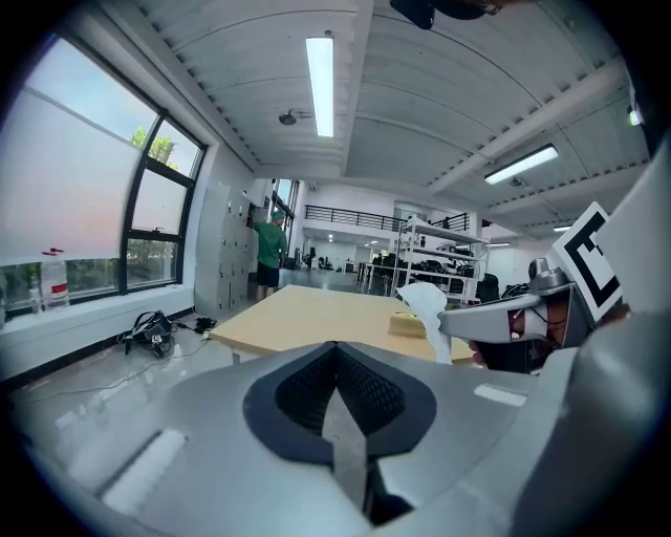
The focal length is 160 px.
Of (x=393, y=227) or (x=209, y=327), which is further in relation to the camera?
(x=393, y=227)

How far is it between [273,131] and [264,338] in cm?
274.1

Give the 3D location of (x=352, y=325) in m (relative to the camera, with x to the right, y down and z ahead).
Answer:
(0.081, 0.278, 0.700)

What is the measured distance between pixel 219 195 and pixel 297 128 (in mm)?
1437

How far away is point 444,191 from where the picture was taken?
9.673ft

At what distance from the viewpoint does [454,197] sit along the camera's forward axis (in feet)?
9.831

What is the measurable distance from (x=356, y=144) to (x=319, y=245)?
3358mm

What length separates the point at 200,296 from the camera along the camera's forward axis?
5.887 feet

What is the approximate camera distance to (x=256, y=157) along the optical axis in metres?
2.599

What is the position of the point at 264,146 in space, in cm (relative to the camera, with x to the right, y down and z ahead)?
(-122.0, -206.8, 223.8)

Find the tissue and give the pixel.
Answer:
(426, 303)

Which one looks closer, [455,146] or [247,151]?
[455,146]

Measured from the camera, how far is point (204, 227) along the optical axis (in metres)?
1.754

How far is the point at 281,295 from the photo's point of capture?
101.1 cm

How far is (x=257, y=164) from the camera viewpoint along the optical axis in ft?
9.144

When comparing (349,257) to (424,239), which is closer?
(424,239)

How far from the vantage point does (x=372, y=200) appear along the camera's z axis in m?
4.800

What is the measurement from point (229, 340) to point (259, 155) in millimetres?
3346
